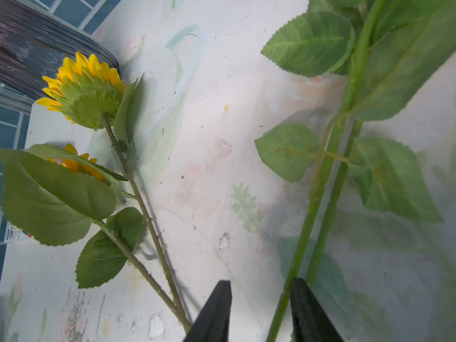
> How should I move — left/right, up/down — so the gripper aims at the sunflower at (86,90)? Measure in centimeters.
18.6 cm to the left, 7.4 cm up
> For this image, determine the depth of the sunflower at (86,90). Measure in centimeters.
20.8 cm
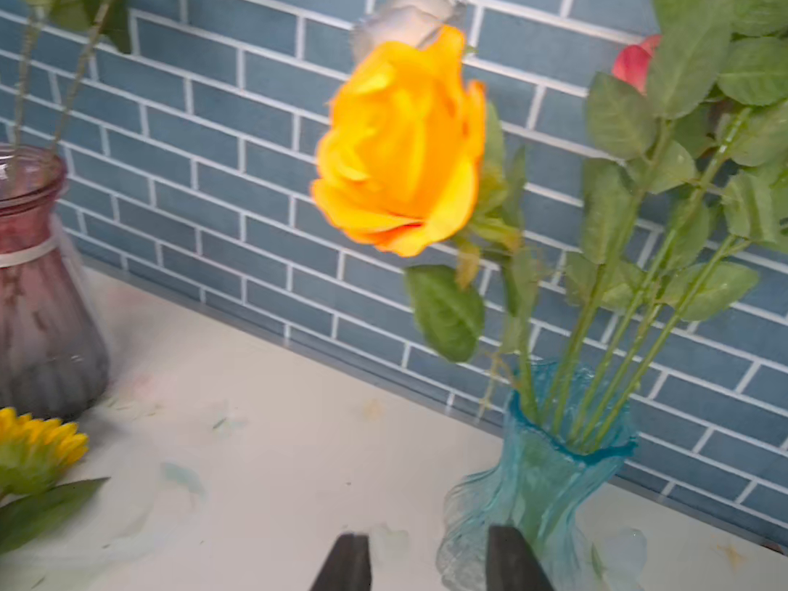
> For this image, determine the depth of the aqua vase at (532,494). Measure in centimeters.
31.2 cm
